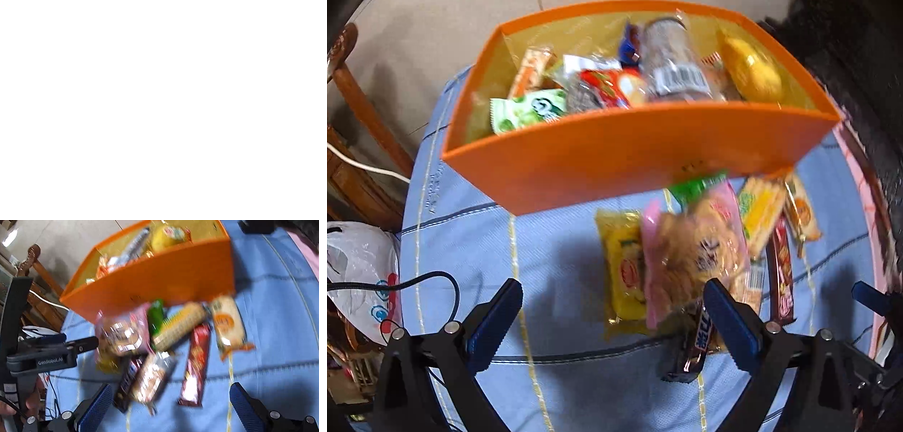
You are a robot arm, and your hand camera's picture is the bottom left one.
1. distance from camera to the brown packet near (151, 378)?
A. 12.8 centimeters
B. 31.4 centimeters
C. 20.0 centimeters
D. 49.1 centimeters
C
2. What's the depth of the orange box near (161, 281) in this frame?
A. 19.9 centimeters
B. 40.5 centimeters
A
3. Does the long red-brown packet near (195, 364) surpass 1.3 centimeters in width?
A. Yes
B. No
A
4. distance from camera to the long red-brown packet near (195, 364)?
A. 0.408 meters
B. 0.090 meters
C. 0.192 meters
C
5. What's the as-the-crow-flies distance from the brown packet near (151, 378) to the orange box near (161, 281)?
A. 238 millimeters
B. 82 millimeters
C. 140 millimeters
C
